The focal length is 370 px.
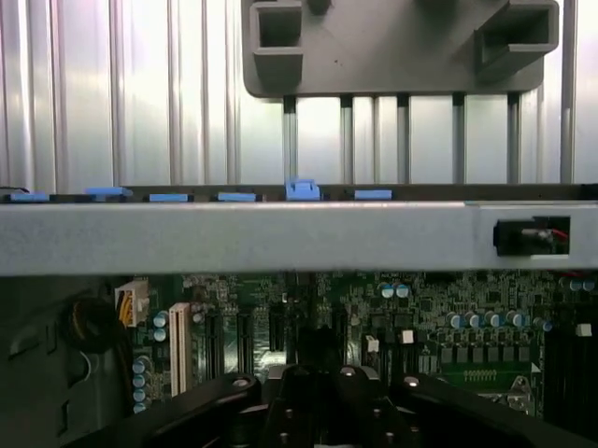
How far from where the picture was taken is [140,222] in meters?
0.086

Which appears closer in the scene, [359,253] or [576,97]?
[359,253]

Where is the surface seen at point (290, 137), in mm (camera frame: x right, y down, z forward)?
(-6, -63, 255)

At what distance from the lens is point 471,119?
0.847 feet

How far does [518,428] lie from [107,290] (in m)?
0.219

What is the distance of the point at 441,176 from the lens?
0.847 feet

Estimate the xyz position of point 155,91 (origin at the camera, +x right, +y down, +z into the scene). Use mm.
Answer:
(-97, -93, 250)

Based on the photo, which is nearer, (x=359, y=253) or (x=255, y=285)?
(x=359, y=253)

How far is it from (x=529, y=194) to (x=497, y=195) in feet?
0.071

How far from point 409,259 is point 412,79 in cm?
20.2

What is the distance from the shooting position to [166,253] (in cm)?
8.7

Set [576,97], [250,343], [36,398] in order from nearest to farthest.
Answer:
[36,398]
[250,343]
[576,97]

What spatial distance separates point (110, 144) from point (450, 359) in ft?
0.881

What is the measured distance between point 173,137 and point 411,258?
210mm

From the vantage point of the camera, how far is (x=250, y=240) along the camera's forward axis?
8.7 cm

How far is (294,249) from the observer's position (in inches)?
3.46

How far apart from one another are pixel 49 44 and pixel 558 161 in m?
0.363

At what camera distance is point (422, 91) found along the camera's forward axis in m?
0.252

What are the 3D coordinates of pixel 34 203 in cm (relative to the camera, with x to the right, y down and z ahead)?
(-7.7, -0.7, 10.5)

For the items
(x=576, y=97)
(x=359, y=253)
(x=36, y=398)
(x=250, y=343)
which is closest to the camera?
(x=359, y=253)

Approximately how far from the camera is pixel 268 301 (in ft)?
0.785

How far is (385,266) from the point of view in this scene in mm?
89

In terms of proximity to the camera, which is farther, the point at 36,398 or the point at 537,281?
the point at 537,281
